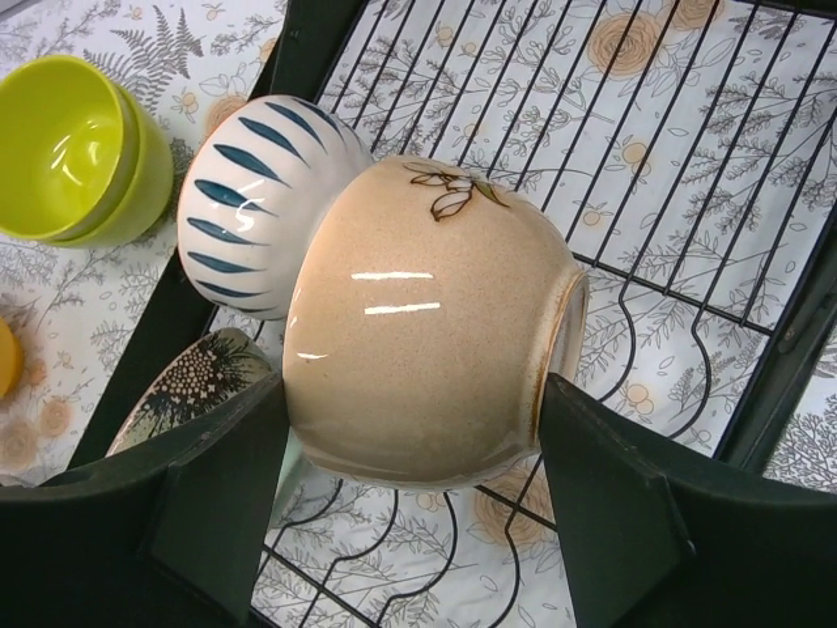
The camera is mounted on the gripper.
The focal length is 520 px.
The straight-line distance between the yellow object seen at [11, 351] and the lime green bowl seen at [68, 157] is 15 centimeters.
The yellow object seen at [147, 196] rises 6 centimeters from the table.
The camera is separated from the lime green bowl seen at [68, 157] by 34 centimeters.
